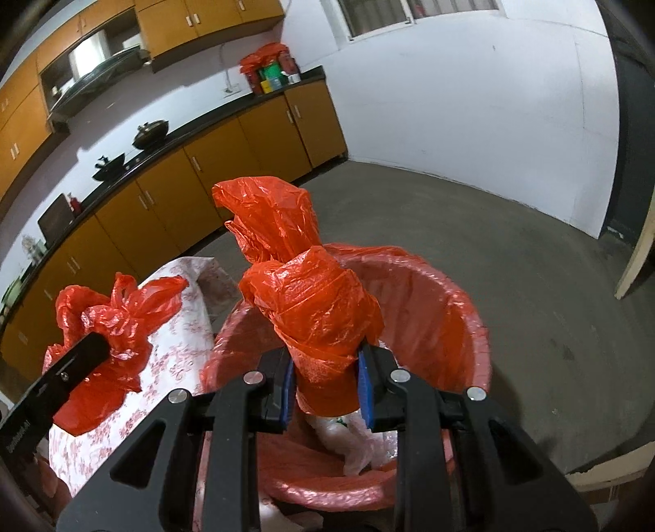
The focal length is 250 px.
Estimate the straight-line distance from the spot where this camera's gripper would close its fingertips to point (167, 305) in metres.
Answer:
0.114

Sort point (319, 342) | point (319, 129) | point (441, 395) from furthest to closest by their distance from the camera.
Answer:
point (319, 129)
point (319, 342)
point (441, 395)

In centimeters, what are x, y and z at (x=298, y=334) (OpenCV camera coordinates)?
(-1.1, 2.6, 9.2)

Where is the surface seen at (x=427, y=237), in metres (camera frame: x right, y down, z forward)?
(0.438, -0.127, 1.046)

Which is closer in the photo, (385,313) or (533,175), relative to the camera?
(385,313)

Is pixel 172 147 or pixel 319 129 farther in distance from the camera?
pixel 319 129

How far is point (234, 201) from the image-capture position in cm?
11.8

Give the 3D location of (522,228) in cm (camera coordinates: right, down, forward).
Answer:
(87.7, -16.9, 87.9)

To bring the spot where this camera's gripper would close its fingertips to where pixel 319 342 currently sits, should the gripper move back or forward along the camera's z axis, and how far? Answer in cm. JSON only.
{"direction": "back", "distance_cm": 3.8}

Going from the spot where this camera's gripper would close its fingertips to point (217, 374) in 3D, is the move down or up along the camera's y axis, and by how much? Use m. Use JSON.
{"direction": "down", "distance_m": 0.080}

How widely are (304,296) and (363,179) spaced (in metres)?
1.701

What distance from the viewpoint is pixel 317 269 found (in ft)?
0.319

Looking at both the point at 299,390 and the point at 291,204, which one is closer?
the point at 299,390

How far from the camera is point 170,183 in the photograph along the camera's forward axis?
4.387 feet

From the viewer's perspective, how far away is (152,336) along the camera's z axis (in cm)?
31.8

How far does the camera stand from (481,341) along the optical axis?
0.583 ft

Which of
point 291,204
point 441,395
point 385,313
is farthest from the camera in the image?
point 385,313

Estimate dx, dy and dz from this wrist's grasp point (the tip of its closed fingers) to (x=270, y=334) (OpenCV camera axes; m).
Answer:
(-0.076, 0.052, 0.188)

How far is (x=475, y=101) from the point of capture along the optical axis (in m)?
0.859

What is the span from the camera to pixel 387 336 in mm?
353

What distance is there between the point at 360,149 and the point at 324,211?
2.455 feet

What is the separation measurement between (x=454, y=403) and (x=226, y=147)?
176.8 centimetres

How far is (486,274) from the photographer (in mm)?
793

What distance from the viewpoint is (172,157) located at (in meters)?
1.275

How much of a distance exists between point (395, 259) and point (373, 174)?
155.5 centimetres

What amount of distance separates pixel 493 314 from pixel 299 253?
0.796 metres

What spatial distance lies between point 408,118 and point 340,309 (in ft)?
5.160
